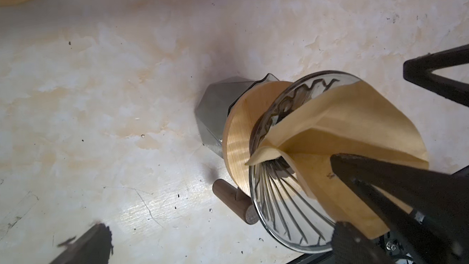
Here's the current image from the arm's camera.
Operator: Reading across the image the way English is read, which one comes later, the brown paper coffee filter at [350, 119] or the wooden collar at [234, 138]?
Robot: The brown paper coffee filter.
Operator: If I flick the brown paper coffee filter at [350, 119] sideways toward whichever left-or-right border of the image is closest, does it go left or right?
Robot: Right.
